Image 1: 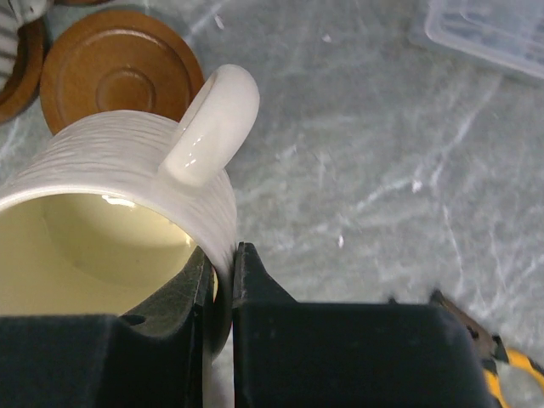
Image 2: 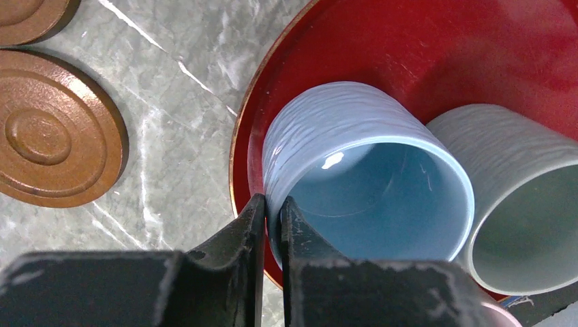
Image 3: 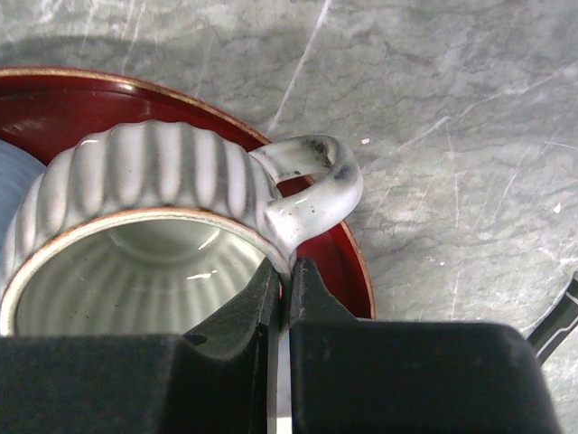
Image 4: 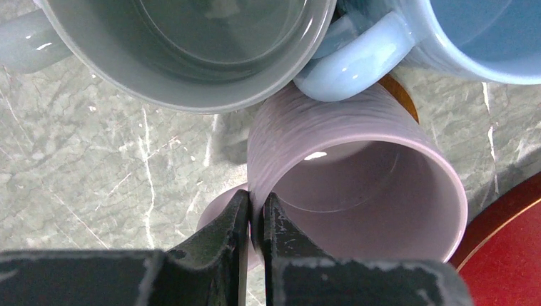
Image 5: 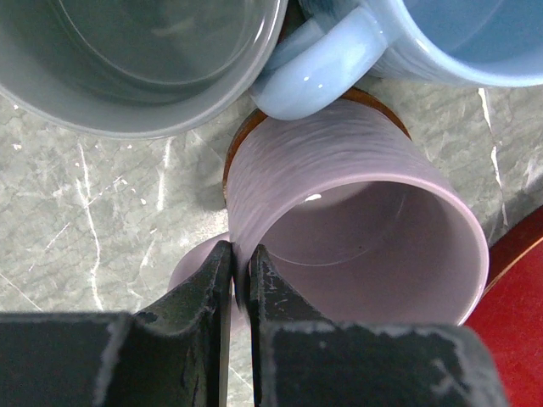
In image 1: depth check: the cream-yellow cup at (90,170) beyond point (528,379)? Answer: No
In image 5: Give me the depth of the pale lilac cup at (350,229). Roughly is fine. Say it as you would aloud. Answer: Twenty centimetres
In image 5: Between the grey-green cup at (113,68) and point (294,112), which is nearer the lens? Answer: Point (294,112)
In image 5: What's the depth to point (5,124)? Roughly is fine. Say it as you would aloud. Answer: Nineteen centimetres
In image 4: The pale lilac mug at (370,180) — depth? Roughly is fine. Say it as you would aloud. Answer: Nineteen centimetres
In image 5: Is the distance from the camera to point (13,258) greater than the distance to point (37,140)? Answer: Yes
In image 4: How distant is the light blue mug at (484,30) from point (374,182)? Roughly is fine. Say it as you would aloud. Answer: Ten centimetres
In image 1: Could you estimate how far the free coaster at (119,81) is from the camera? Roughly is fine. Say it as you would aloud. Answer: Twenty-four centimetres
